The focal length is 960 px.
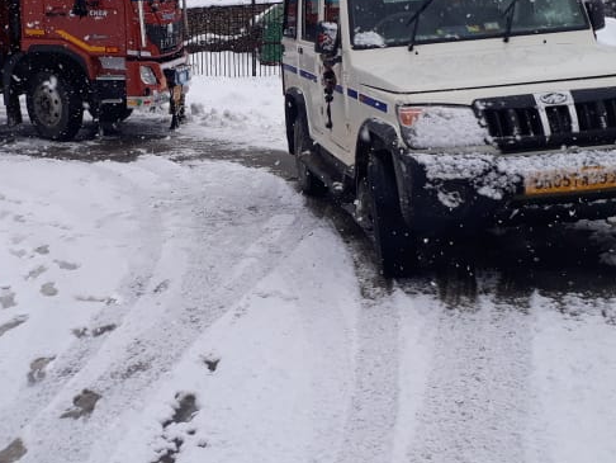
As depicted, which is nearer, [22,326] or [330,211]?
[22,326]

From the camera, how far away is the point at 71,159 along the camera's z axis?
12.2 metres

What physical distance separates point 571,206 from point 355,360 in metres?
1.77

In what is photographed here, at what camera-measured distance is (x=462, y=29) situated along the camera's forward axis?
292 inches

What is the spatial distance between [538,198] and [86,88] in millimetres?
8846

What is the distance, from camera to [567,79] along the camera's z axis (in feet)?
20.9

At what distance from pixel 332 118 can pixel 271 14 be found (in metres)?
16.9

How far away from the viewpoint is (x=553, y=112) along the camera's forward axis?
6.24 meters

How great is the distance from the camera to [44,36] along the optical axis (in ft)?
42.8

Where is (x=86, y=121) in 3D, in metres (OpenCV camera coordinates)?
(-3.63, -1.81, 15.50)

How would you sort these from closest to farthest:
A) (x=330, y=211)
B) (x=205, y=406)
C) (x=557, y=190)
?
(x=205, y=406), (x=557, y=190), (x=330, y=211)

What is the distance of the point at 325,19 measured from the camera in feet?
26.9

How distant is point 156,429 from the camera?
4.67 metres

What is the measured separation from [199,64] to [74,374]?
18.6 metres

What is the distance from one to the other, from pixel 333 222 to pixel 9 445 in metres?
4.74

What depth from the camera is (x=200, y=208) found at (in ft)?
31.0

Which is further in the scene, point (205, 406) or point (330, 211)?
point (330, 211)

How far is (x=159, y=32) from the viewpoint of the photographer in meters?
13.1

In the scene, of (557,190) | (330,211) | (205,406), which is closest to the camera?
(205,406)

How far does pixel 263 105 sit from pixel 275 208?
7295 mm

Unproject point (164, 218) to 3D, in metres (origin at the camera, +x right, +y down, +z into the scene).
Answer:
(-1.36, -0.12, 9.04)

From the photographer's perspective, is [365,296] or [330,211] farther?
[330,211]

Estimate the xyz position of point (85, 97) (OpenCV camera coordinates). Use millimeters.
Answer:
(-3185, -1920, 13484)
